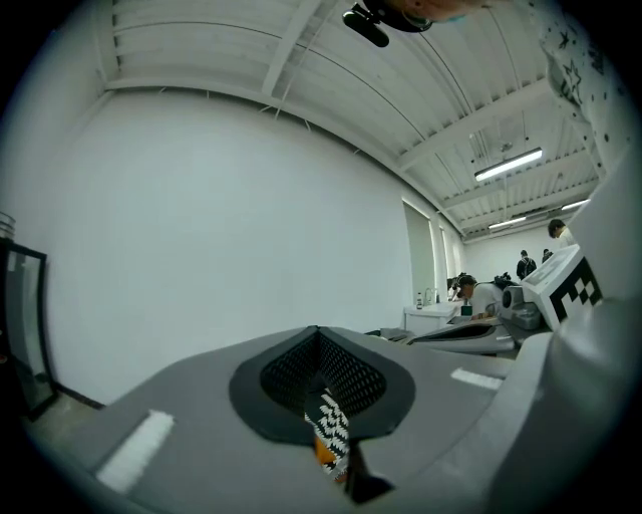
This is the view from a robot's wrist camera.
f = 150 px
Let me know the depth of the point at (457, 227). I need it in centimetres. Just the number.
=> 358.3
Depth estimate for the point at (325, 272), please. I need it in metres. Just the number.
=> 1.120
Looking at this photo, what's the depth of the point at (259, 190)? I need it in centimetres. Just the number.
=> 95.9
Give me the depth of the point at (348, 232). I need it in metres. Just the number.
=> 1.313
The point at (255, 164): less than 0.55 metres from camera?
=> No.
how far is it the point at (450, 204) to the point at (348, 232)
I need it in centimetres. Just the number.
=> 302.4
